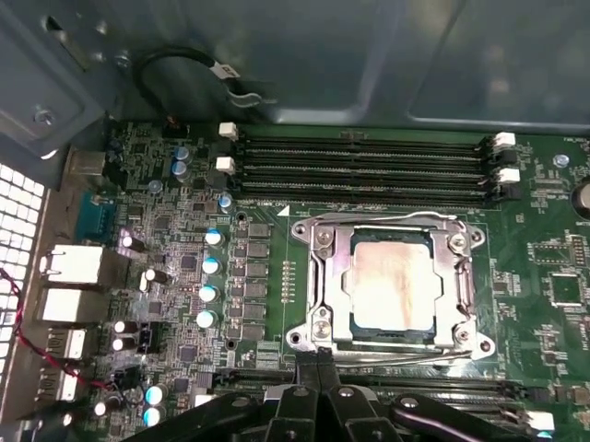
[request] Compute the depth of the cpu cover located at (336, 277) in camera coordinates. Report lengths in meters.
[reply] 0.184
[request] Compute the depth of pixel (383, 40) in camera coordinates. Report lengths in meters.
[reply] 0.151
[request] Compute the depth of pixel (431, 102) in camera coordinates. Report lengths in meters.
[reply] 0.190
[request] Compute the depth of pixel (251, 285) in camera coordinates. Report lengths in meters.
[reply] 0.182
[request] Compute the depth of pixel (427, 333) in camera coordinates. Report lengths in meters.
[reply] 0.177
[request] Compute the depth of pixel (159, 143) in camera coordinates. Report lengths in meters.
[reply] 0.210
